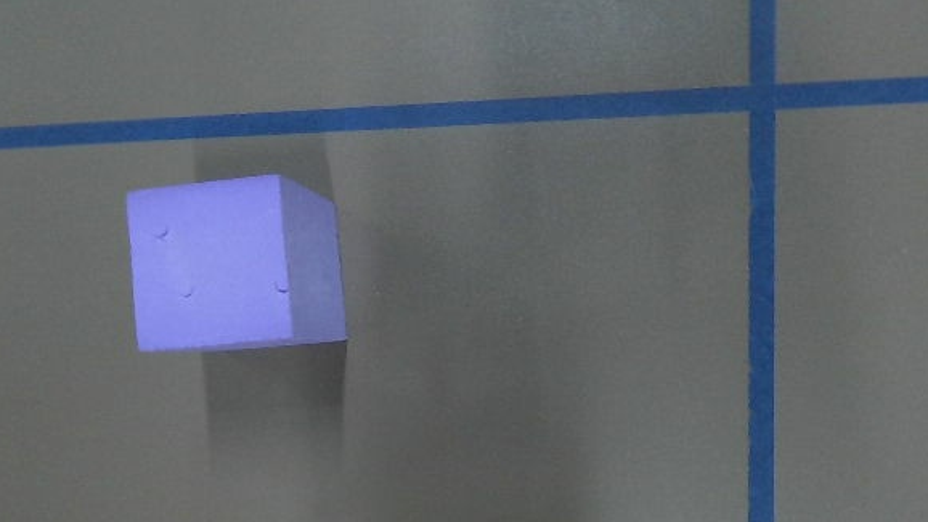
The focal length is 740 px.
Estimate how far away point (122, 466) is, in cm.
34.5
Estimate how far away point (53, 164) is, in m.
0.347
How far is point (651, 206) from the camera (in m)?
0.307
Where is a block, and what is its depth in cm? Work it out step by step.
Position in the image: (236, 269)
Endpoints: (131, 271), (338, 255)
Size in the image = √((338 − 131)² + (271 − 255)²) = 208 px
True size ≈ 8.1 cm
Depth = focal length × true size / size in the image = 740 × 8.1 / 208 = 28.8 cm
